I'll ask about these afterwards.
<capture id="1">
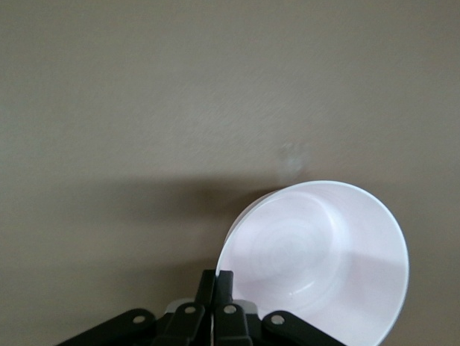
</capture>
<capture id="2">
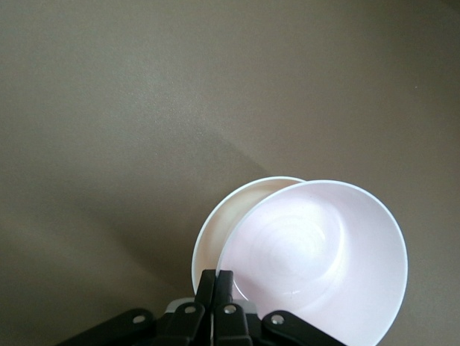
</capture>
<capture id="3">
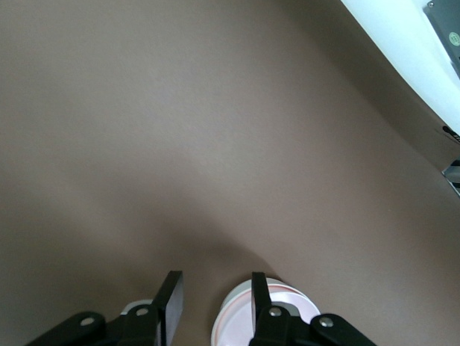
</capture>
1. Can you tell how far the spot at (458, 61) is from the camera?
approximately 0.357 m
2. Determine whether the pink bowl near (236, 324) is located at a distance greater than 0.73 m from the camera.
nope
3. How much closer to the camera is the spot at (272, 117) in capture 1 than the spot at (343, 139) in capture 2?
0.044 m
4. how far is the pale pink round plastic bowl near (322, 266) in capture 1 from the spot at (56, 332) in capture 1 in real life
approximately 0.200 m
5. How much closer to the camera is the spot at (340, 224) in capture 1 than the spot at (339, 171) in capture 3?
0.149 m
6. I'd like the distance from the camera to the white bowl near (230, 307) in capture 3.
approximately 0.313 m
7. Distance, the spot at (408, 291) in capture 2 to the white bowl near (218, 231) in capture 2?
approximately 0.190 m
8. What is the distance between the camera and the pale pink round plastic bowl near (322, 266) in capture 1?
approximately 0.204 m
